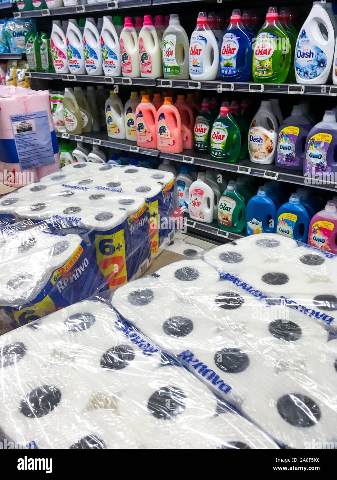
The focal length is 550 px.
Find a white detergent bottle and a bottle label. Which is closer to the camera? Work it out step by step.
White detergent bottle: pixel (203, 51), depth ~ 225.6 cm
Bottle label: pixel (309, 58), depth ~ 198.5 cm
Depths: 198.5 < 225.6
Closer: bottle label
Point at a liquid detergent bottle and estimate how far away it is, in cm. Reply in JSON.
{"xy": [271, 51], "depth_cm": 205.8}
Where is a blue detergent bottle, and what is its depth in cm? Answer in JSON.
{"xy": [236, 51], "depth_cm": 215.4}
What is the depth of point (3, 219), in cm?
157.6
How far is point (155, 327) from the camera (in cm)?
121.6
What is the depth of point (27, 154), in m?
2.062
